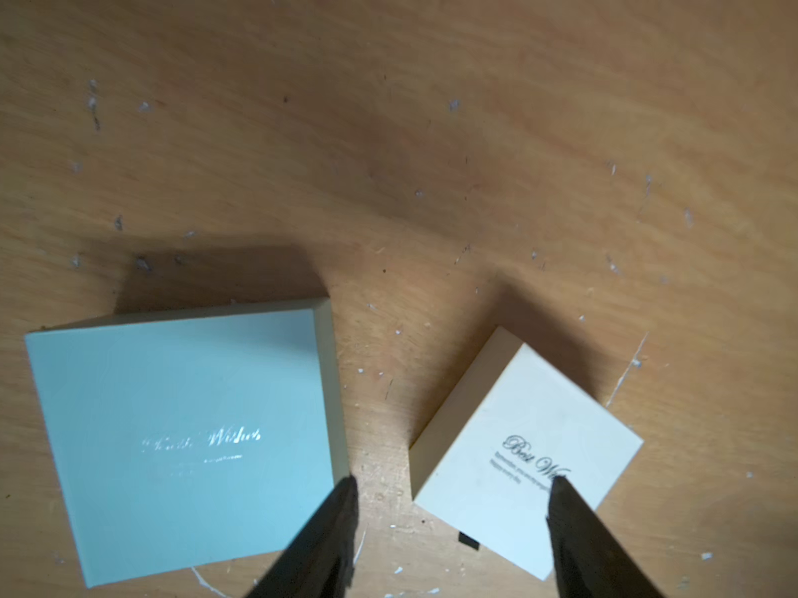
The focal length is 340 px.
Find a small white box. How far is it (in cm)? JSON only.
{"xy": [519, 428], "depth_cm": 14.8}
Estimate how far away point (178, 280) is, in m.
0.150
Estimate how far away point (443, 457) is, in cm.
14.5
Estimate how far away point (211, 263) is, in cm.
15.1
